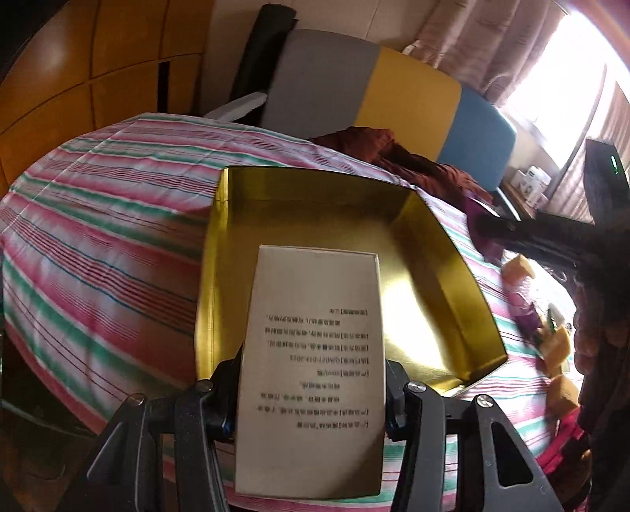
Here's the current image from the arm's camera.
Operator: Guess how far the point at <475, 362> is from the lens. In metres, please. Just the number.
Robot: 0.218
Operator: Which of the two, the point at <225, 387> or the point at <404, 317>, is further from the camera?
Robot: point at <404, 317>
Operator: distance from camera to the point at <318, 360>? In metres, please. Just the number.
Robot: 0.080
Operator: how much deeper in the frame is the point at <205, 127> than the point at <292, 190>
In metres, please. Just the number.
Robot: 0.137
